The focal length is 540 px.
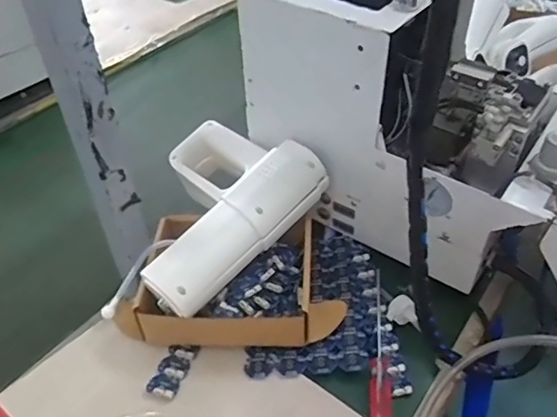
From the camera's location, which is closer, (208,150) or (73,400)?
(73,400)

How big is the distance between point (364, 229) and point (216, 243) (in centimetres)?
18.5

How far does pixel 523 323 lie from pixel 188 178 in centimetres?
41.3

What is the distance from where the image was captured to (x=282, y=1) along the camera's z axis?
49.3cm

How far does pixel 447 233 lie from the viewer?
0.540 metres

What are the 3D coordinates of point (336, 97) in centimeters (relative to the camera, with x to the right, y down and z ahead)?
(5.7, -10.9, 52.3)

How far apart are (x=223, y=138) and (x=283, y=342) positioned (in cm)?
25.1

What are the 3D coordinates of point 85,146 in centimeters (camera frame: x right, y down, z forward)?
(-16.1, -5.2, 46.6)

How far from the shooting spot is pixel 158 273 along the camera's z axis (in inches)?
19.55

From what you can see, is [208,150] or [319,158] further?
[208,150]

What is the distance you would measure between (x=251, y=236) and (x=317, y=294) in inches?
4.32

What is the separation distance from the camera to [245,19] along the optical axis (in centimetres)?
53.6

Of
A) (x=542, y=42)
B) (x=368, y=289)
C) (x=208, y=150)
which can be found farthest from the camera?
(x=542, y=42)

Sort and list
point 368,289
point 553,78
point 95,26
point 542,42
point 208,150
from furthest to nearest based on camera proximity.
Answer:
point 95,26 > point 542,42 > point 553,78 > point 208,150 > point 368,289

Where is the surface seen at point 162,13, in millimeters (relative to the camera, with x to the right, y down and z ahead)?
(-242, -412, 1156)

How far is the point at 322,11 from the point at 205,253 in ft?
0.806

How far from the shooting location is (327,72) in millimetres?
512

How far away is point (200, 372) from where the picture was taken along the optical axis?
1.728 feet

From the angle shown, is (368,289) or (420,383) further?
(368,289)

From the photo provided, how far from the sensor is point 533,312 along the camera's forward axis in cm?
58.8

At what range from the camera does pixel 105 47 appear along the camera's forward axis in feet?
3.386

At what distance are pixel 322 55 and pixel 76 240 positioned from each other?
55.0 cm

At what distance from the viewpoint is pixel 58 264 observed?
0.863 meters
